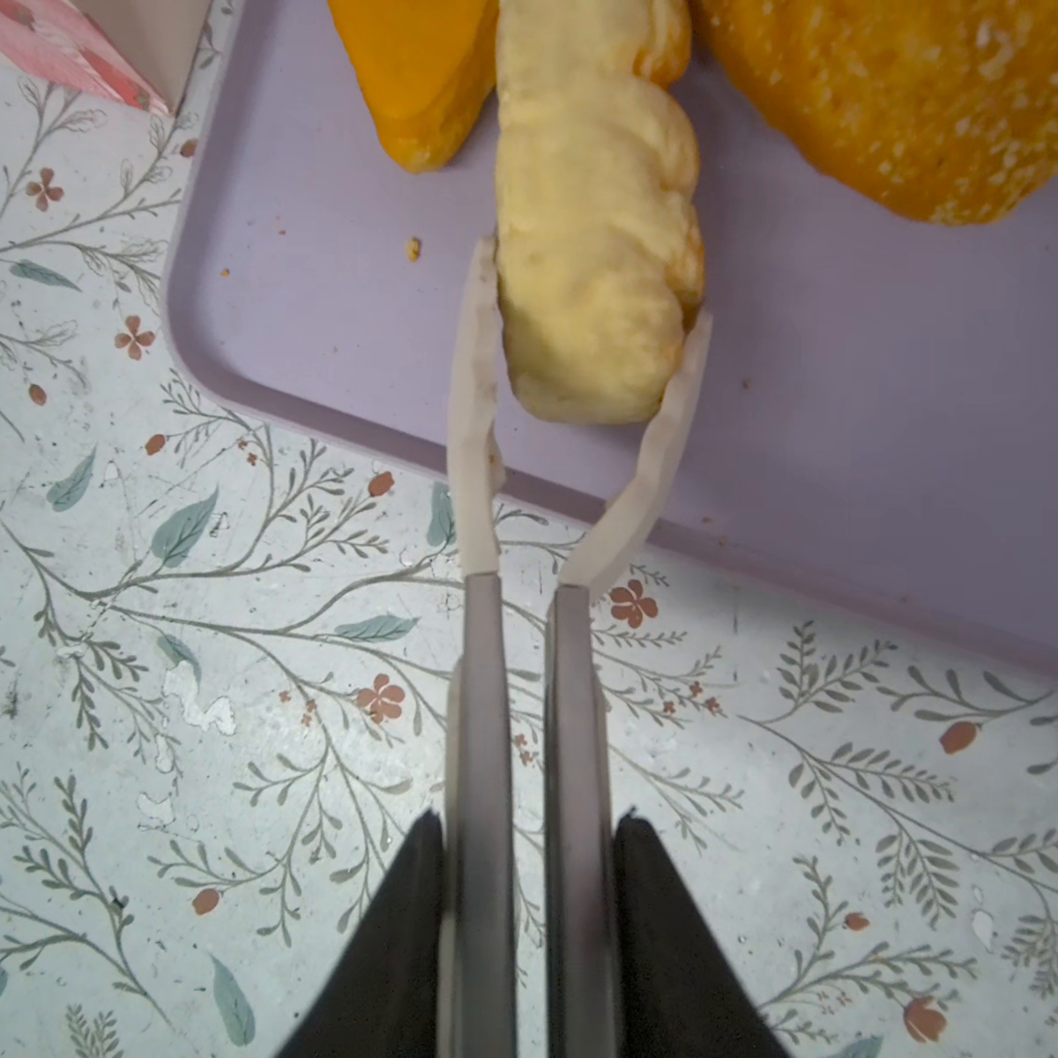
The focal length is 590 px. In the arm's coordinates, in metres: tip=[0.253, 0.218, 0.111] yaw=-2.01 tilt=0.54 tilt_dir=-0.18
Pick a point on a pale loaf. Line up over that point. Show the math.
Pale loaf: pixel (597, 230)
Going straight down, the gripper lands at: (528, 853)
Error right in the image ≈ 0.010 m
Error up in the image ≈ 0.110 m
Image right, in the arm's axes = (cos(yaw), sin(yaw)) = (cos(-2.01), sin(-2.01)) = (-0.425, -0.905)
Image up, in the arm's axes = (-sin(yaw), cos(yaw)) = (0.905, -0.425)
Move = error right · image right + error up · image up = 0.010 · (-0.425, -0.905) + 0.110 · (0.905, -0.425) = (0.095, -0.056) m
Target = tip + move = (0.253, 0.218) + (0.095, -0.056) = (0.348, 0.162) m
Distance to move = √(0.095² + (-0.056)²) = 0.110 m
Lined up to begin with (within 0.02 m)? 0.110 ≥ 0.02, so no
